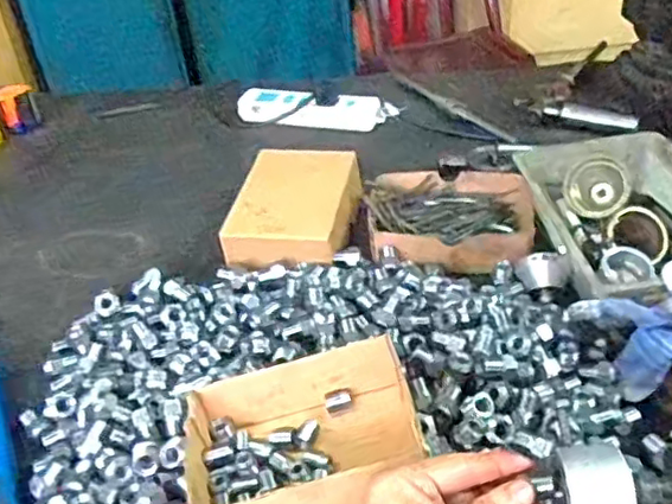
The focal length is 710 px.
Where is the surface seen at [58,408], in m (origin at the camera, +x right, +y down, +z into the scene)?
(-0.229, 0.130, 0.598)

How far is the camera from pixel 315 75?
226.2 centimetres

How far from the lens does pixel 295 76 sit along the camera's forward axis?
228.6 centimetres

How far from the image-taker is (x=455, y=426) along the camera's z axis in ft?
1.778

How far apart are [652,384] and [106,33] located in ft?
7.164

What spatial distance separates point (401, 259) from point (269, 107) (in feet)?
1.377

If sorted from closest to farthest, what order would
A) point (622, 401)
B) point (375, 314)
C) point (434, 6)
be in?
point (622, 401) < point (375, 314) < point (434, 6)

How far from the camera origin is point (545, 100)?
992 mm

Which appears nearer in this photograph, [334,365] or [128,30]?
[334,365]

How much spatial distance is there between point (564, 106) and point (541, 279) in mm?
377

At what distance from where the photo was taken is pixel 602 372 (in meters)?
0.592

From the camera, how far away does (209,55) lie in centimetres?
226.8

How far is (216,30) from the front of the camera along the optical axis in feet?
7.330

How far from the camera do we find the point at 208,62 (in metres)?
2.279

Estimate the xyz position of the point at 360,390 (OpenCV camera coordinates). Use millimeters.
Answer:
(19, 107, 546)

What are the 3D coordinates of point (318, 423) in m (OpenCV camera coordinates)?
(-0.013, 0.129, 0.535)

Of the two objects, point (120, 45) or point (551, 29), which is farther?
point (120, 45)

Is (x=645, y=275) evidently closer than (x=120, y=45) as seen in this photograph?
Yes

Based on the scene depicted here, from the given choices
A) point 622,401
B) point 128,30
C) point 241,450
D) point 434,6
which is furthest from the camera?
point 128,30

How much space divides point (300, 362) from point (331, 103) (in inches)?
21.79

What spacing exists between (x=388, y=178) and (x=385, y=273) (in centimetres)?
14.2

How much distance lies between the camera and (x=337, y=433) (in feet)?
1.751

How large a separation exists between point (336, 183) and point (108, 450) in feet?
1.212
